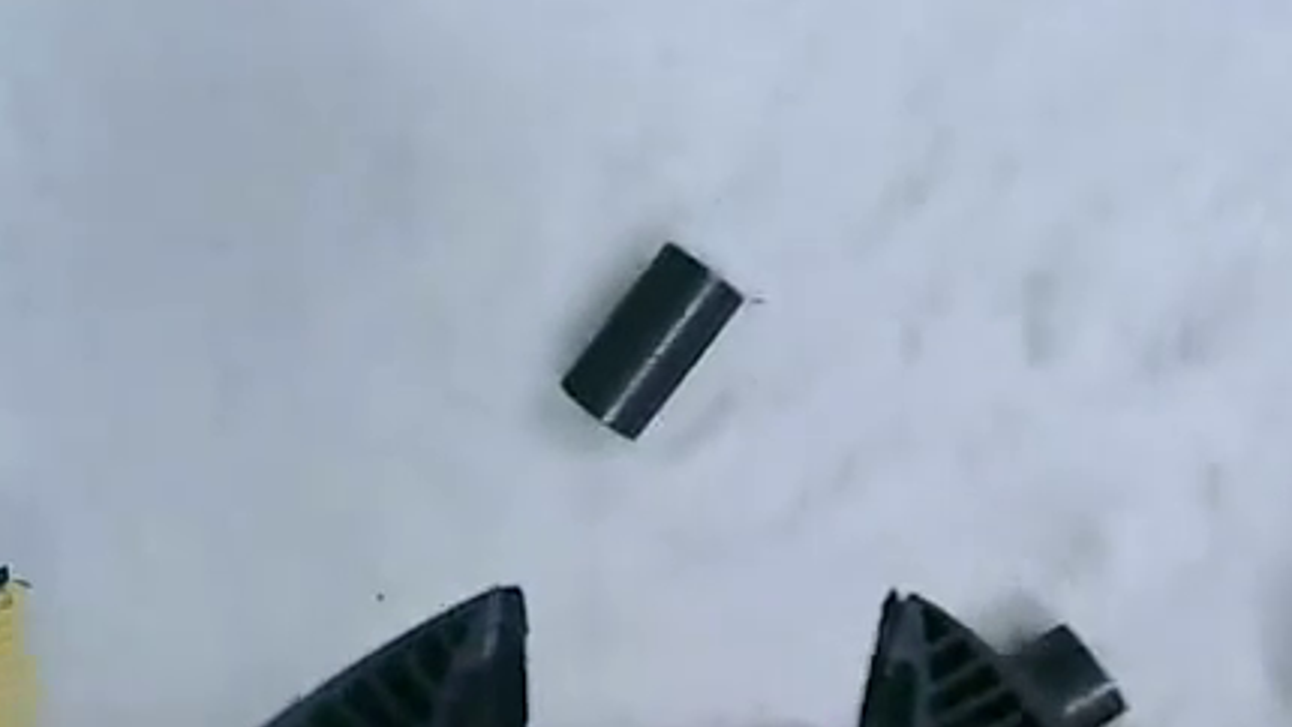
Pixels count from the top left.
Width-wise, the loose sleeve comes in at 1.8 cm.
Taking its longest dimension, the loose sleeve measures about 3.4 cm.
The distance between the lens and the loose sleeve is 24.5 cm.
